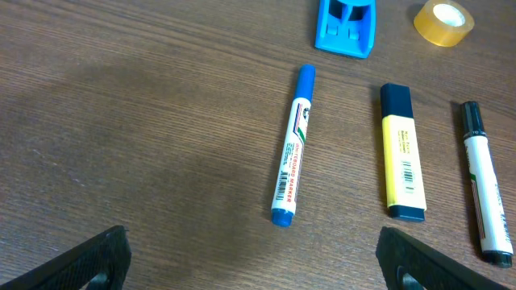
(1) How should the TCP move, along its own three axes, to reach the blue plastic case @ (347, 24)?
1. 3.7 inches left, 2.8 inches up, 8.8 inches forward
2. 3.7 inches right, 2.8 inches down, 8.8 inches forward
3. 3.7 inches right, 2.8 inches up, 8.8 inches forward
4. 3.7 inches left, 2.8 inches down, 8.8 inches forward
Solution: 3
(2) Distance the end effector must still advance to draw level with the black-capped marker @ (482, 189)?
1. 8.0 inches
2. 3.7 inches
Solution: 2
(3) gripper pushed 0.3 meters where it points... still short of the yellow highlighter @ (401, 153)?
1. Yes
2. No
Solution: 2
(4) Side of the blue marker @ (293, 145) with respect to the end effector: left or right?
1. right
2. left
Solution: 1
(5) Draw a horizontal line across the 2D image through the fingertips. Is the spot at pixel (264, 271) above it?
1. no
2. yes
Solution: 1
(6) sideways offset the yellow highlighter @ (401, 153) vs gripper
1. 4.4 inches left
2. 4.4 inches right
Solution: 2
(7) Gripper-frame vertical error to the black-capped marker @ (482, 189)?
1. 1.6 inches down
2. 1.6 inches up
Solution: 1
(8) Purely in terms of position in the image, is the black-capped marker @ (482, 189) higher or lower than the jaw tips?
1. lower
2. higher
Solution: 2
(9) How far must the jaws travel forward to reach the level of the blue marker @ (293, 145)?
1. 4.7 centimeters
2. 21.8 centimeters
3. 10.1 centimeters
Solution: 3
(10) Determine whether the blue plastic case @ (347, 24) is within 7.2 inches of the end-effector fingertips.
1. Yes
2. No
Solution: 2
